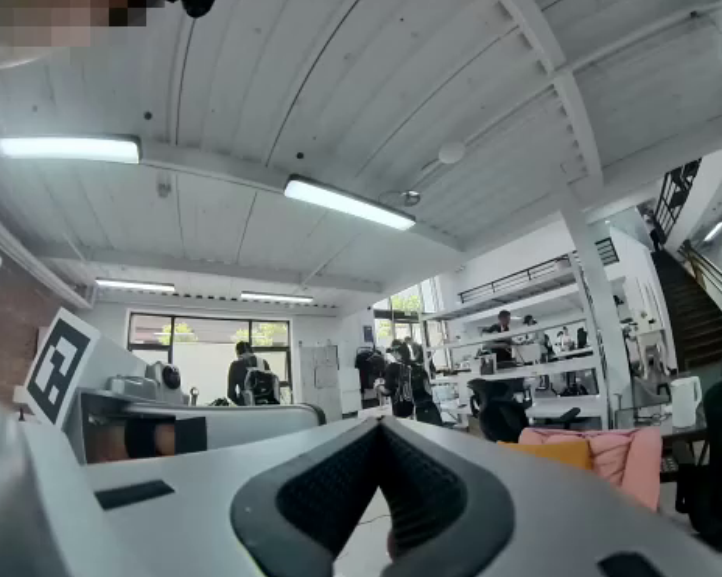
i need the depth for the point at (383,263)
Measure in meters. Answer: ~3.77 meters
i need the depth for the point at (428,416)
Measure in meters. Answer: ~2.02 meters
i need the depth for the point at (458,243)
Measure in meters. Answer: ~3.08 meters
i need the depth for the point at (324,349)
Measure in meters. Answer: ~5.21 meters
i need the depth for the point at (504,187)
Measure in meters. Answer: ~2.11 meters
